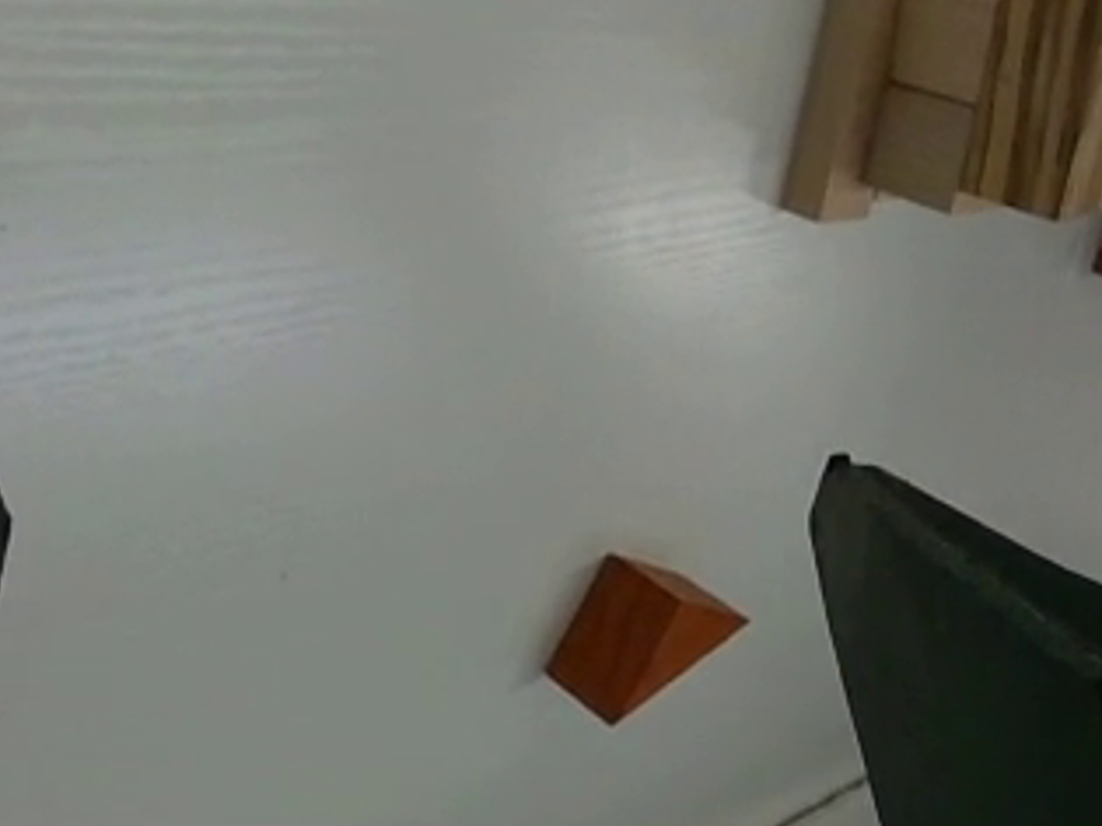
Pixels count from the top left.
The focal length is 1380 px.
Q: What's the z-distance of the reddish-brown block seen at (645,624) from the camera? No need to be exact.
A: 39 centimetres.
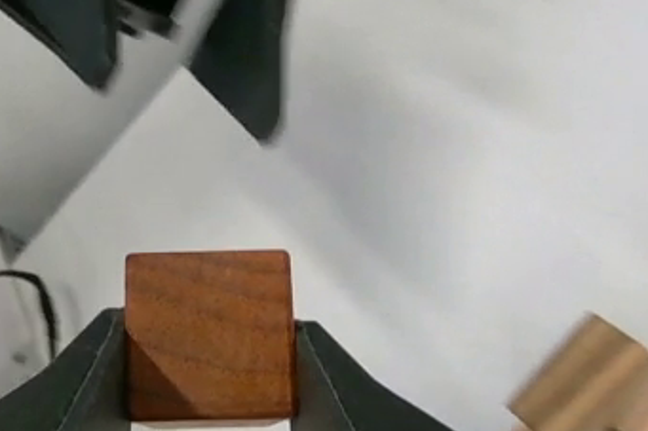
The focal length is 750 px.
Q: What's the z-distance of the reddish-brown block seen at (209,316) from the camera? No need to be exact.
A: 13 centimetres.
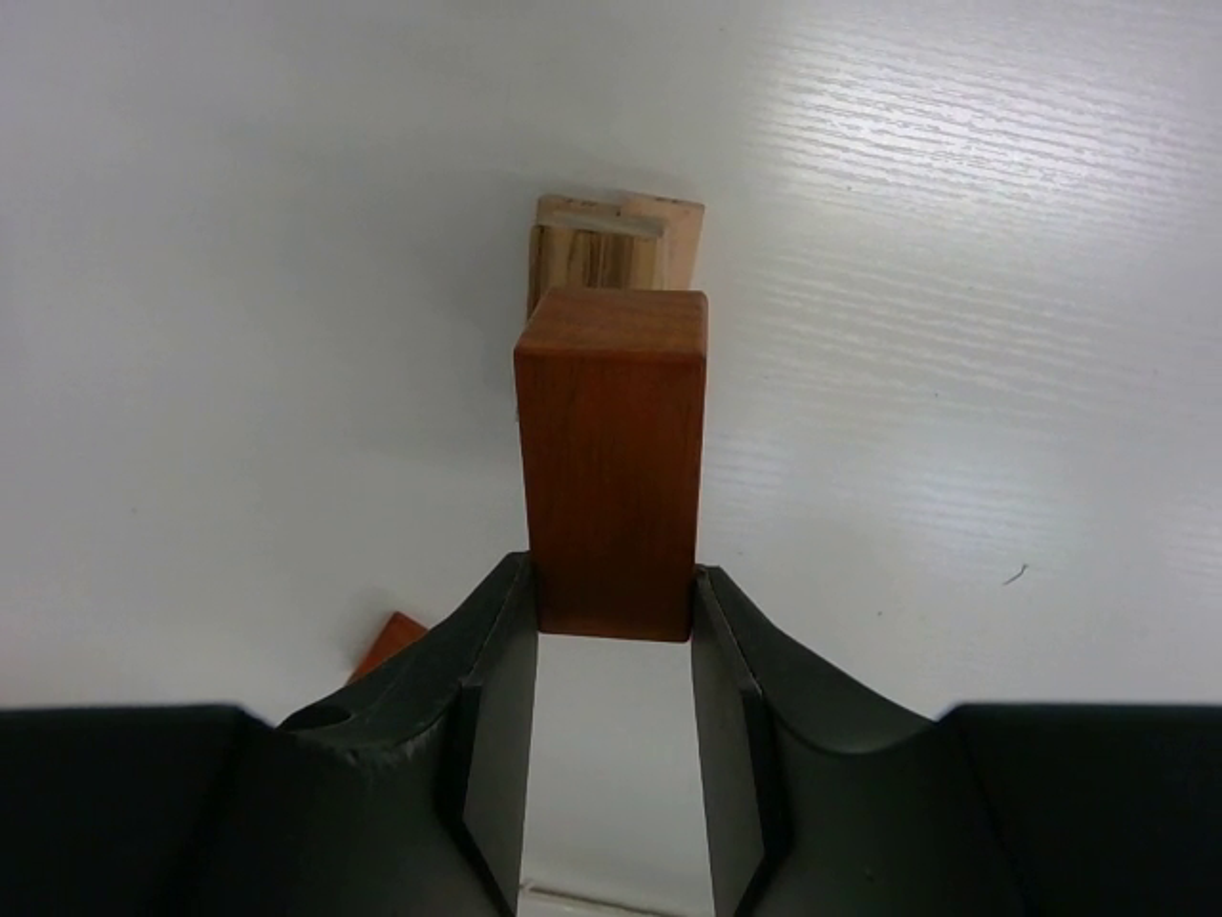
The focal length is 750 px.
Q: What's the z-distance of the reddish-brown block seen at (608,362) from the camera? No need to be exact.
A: 12 centimetres.
